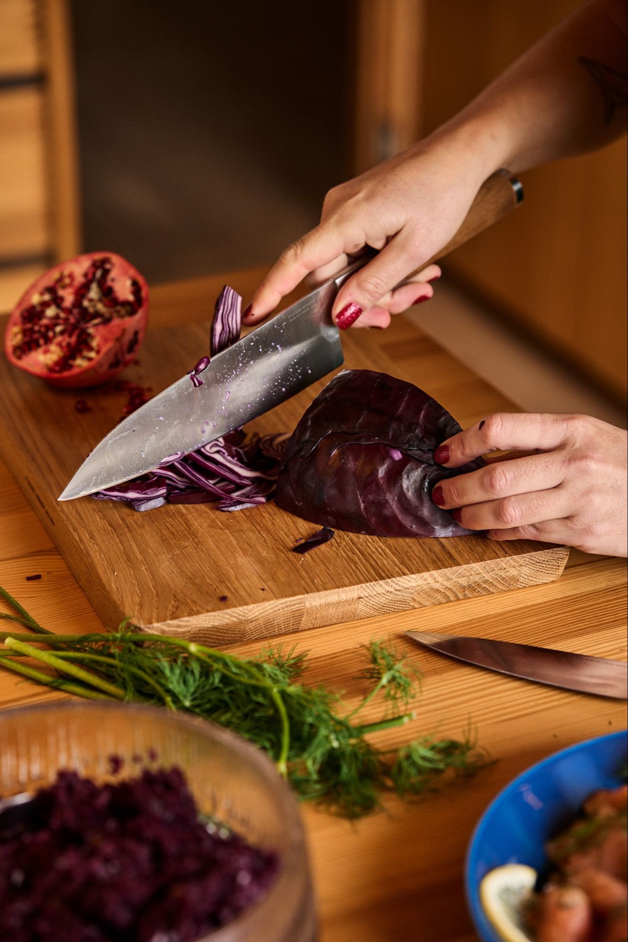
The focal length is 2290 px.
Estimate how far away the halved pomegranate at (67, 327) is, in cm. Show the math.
Endpoints: (7, 325), (146, 325)
Physical span ≈ 8.1 cm
Apparent span = 146 - 7 = 139 px
Depth = focal length · physical span / apparent span = 2290 · 8.1 / 139 = 133.4 cm
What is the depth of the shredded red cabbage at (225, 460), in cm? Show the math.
Endpoints: (228, 286), (95, 499)
Physical span ≈ 13.2 cm
Apparent span = √((228 - 95)² + (499 - 286)²) = 251 px
Depth = focal length · physical span / apparent span = 2290 · 13.2 / 251 = 120.4 cm
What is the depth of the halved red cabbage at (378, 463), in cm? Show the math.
Endpoints: (281, 460), (482, 460)
Physical span ≈ 10.3 cm
Apparent span = 482 - 281 = 201 px
Depth = focal length · physical span / apparent span = 2290 · 10.3 / 201 = 117.3 cm
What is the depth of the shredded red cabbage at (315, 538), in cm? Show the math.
Endpoints: (295, 553), (332, 529)
Physical span ≈ 2.2 cm
Apparent span = √((332 - 295)² + (553 - 529)²) = 44 px
Depth = focal length · physical span / apparent span = 2290 · 2.2 / 44 = 114.5 cm
